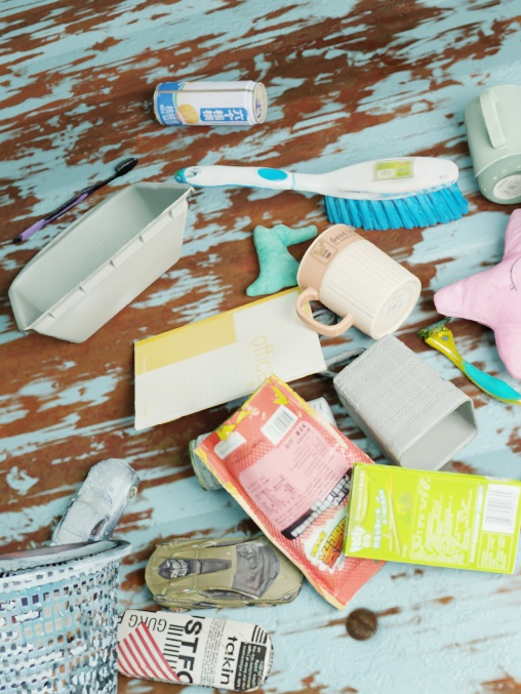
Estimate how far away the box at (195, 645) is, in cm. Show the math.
Edge pixels: (117, 641), (272, 660)
Actual span: about 14.6 cm
Span in pixels = sqrt((272 - 117)^2 + (660 - 641)^2) = 156 px
Focal length: about 940 px
Distance from the camera = focal length * actual span / span in pixels = 940 * 14.6 / 156 = 88.0 cm
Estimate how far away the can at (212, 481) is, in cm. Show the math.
Edge pixels: (193, 469), (331, 410)
Actual span: about 15.2 cm
Span in pixels = sqrt((331 - 193)^2 + (469 - 410)^2) = 150 px
Distance from the camera = focal length * actual span / span in pixels = 940 * 15.2 / 150 = 95.3 cm
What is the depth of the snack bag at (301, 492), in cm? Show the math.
Edge pixels: (235, 411), (381, 567)
Actual span: about 20.1 cm
Span in pixels = sqrt((381 - 235)^2 + (567 - 411)^2) = 214 px
Distance from the camera = focal length * actual span / span in pixels = 940 * 20.1 / 214 = 88.3 cm
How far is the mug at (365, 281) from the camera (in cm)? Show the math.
Edge pixels: (305, 252), (402, 325)
Actual span: about 12.8 cm
Span in pixels = sqrt((402 - 305)^2 + (325 - 252)^2) = 121 px
Distance from the camera = focal length * actual span / span in pixels = 940 * 12.8 / 121 = 99.4 cm
